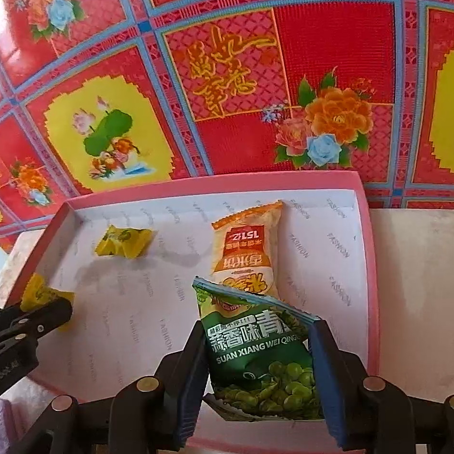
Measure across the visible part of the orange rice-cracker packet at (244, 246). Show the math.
True span ≈ 4.0 cm
Endpoints: (214, 245), (277, 248)
Apparent span = √((277 − 214)² + (248 − 245)²) = 63 px
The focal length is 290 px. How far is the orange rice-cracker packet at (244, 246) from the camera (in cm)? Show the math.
Distance from the camera = focal length × true span / apparent span = 290 × 4.0 / 63 = 18.4 cm
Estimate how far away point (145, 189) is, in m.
0.231
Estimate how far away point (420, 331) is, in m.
0.146
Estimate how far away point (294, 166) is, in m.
0.200
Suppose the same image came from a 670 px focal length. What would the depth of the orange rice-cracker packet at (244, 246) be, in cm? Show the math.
Distance from the camera = focal length × true span / apparent span = 670 × 4.0 / 63 = 42.5 cm
